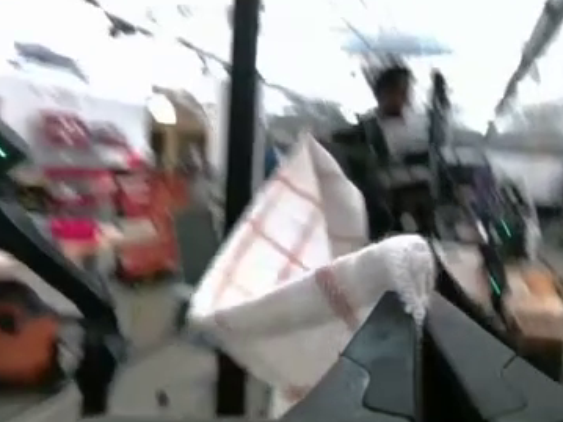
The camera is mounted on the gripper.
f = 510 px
Give the range difference of point [198, 383] relative to point [518, 312]. -> about 105 centimeters
In terms of depth, which comes first from the camera: point [50, 317] or point [242, 82]? -> point [242, 82]
Using depth, how far is point [242, 82] from point [50, 317]? -> about 295 centimeters
Depth reading at point [438, 156]? -> about 51 centimeters
How far is point [8, 308] from me, looking through this camera? -> about 303 centimeters
From where this photo was taken, how far away is point [192, 388]? -> about 302 centimeters
Give an estimate of the distance between point [518, 312] and point [198, 383]. -> about 191 centimeters
